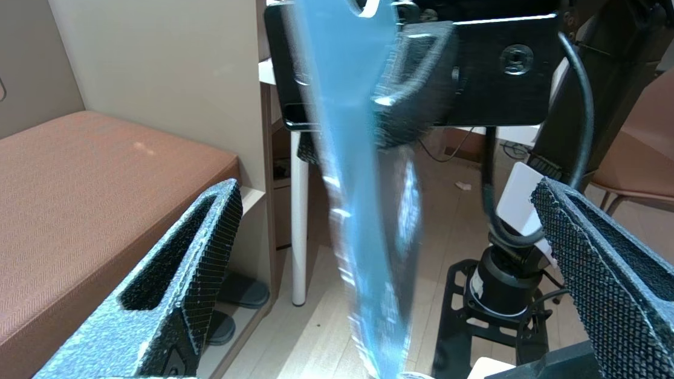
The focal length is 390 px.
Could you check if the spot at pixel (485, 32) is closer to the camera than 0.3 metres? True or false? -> true
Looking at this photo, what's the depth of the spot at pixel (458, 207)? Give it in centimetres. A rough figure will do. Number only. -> 166
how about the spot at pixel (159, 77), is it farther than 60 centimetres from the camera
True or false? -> true
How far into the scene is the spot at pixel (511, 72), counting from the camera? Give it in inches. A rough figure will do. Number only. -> 6
